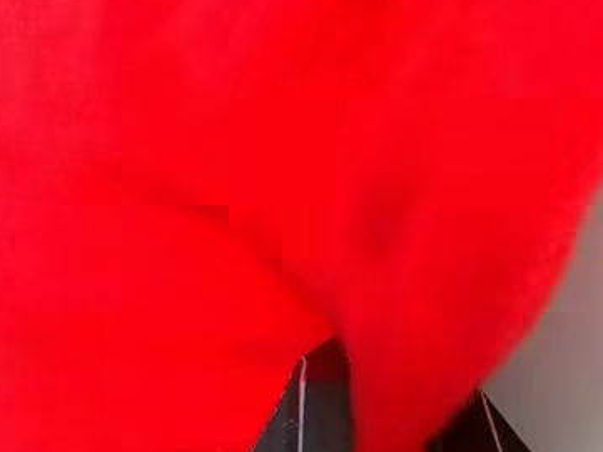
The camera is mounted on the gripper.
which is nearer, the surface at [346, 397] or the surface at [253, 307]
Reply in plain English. It's the surface at [346, 397].
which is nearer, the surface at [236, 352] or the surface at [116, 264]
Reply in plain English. It's the surface at [236, 352].
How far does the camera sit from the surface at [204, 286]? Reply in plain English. I'd say 11.1 centimetres.
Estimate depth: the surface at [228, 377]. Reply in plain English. Around 10.3 centimetres.
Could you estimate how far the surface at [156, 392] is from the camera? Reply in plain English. Depth: 11.0 centimetres.
